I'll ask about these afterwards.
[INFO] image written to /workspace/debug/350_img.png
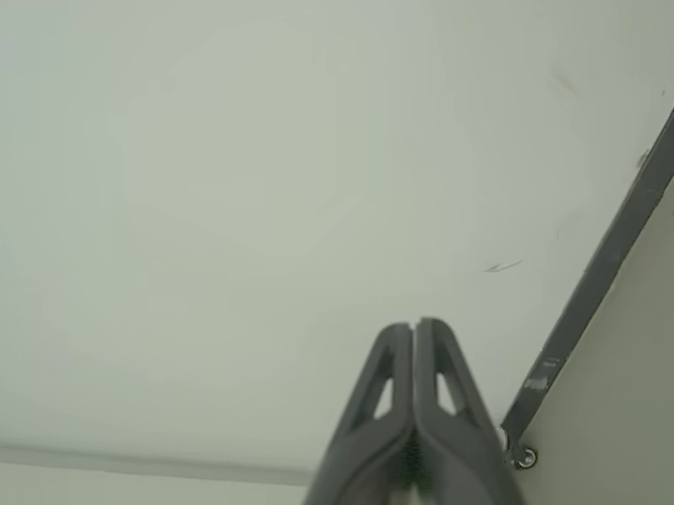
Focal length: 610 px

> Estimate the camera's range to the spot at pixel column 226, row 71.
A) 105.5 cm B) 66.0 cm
B
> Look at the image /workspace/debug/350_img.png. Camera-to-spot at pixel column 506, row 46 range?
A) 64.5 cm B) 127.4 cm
A
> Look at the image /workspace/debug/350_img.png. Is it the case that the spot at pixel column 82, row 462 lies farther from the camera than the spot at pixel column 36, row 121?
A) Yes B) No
A
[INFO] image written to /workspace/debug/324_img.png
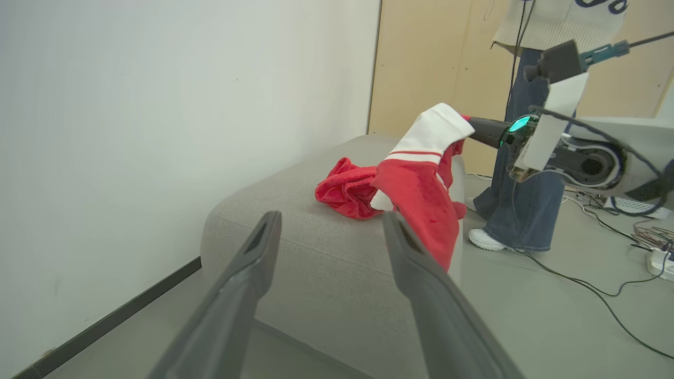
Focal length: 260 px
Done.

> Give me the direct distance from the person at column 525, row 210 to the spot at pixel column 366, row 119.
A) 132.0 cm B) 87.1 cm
A
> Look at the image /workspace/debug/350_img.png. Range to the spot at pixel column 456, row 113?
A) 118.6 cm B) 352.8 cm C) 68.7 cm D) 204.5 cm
C
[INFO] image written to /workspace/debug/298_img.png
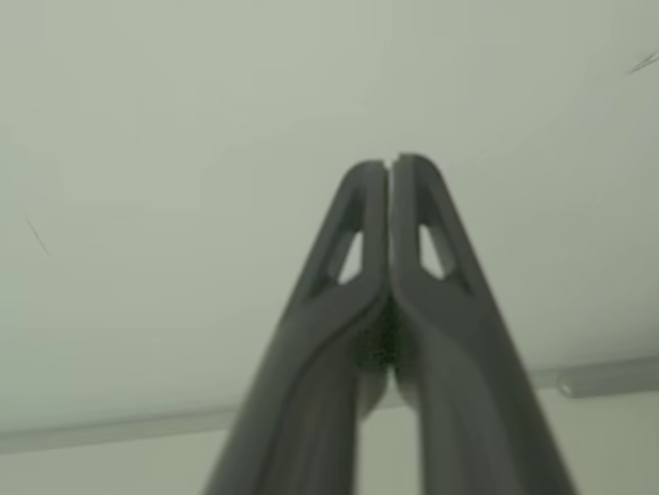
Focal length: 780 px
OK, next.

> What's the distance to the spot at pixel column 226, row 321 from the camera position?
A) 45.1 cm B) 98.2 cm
B
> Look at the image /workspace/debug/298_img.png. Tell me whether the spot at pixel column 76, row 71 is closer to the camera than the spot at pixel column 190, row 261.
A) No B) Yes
B
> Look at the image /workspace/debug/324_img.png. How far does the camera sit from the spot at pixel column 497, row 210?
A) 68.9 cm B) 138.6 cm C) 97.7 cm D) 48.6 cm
C
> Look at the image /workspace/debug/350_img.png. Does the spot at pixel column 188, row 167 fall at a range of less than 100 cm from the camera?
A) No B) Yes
B
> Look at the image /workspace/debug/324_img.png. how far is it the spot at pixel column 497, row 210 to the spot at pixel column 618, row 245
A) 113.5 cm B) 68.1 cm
B
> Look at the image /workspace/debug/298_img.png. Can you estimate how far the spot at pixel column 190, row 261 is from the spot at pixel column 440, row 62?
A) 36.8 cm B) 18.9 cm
A
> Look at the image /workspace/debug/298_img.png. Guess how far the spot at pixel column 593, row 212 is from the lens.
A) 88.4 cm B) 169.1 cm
A
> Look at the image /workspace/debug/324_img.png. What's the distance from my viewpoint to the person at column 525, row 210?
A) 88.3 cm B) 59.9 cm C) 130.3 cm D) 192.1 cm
A
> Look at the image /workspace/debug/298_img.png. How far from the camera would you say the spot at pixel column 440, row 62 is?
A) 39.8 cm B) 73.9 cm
B
